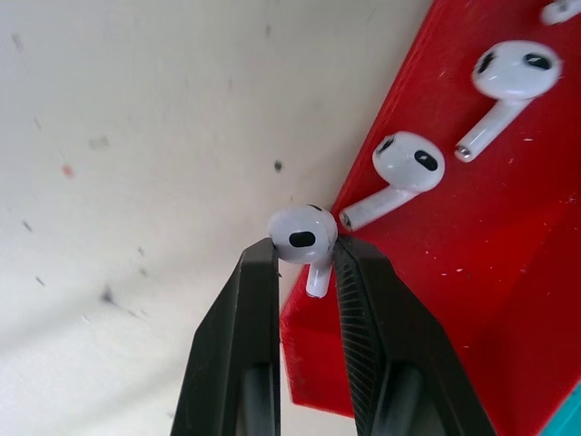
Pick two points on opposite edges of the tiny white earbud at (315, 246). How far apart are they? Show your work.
Actual size: about 1.5 cm
Edge pixels: (285, 260), (336, 238)
Size in the image = sqrt((336 - 285)^2 + (260 - 238)^2) = 56 px
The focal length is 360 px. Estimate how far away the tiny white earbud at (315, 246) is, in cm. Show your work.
Distance from the camera = focal length * actual size / size in the image = 360 * 1.5 / 56 = 9.6 cm
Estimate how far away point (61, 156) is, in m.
0.11
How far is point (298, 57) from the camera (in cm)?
10.7
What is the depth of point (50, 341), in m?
0.14
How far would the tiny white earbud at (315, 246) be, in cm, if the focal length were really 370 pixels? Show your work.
Distance from the camera = focal length * actual size / size in the image = 370 * 1.5 / 56 = 9.9 cm
